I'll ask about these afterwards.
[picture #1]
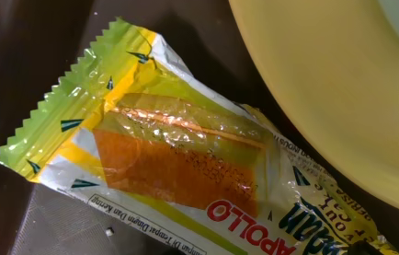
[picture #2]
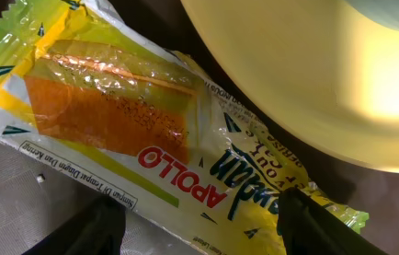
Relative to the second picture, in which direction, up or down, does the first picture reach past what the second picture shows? up
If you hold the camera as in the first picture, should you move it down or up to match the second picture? down
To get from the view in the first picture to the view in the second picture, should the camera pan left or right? right
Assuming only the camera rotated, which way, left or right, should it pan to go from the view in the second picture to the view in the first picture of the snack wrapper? left
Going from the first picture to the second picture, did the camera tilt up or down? down
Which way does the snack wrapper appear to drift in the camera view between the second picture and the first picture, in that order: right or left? right
